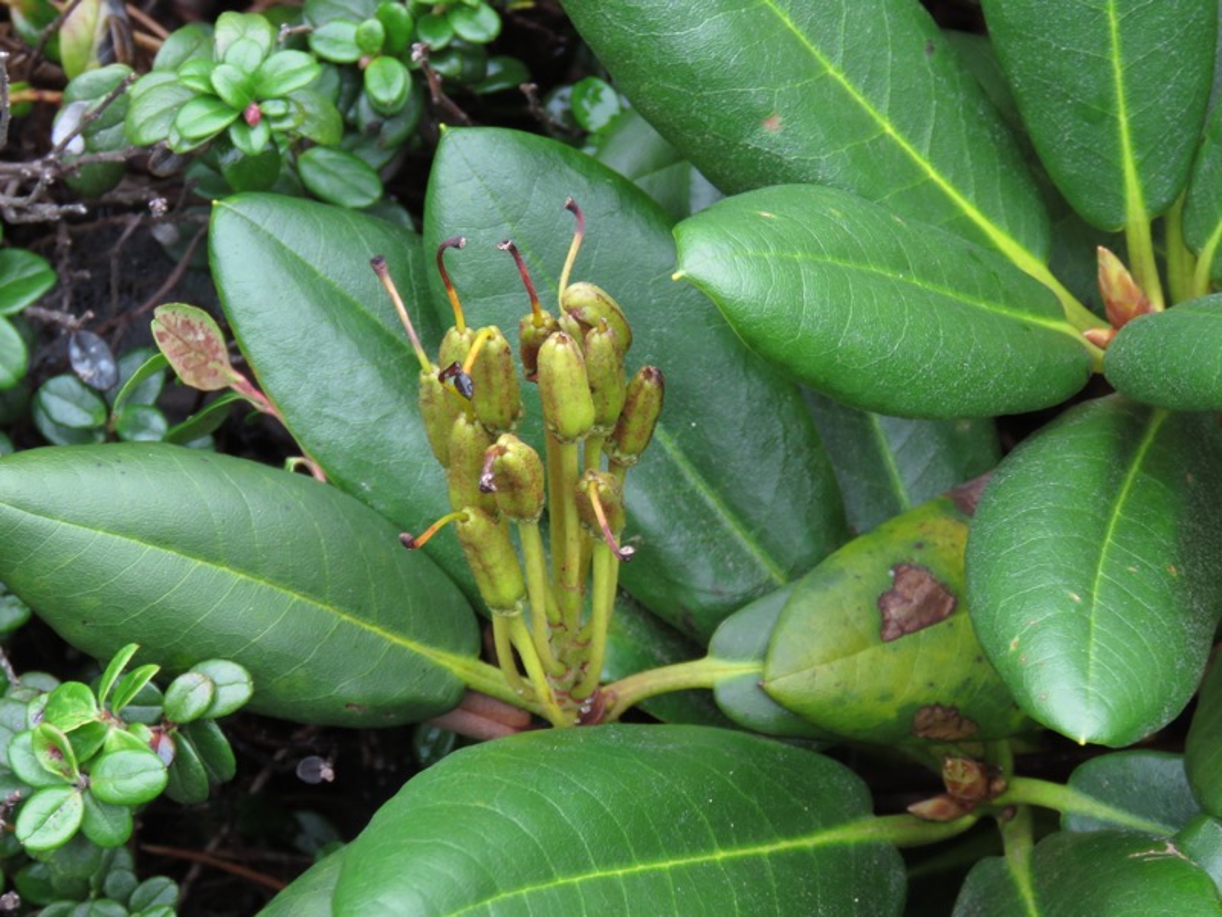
Edge to edge, how wide is the curved stem located at (672, 680)? No need to be exact.
=> 4 mm
How wide does the hand have to open to take the thick green stem located at (1074, 804)? No need to be exact.
=> 4 mm
Need depth of the seed pod located at (564, 388) from the camera. No need to be exact.
=> 312 mm
Find the depth of the curved stem located at (672, 680). No need to be exact.
=> 365 mm
I wonder which is bigger, the seed pod located at (564, 388) or the cluster of seed pod located at (538, 483).
=> the cluster of seed pod
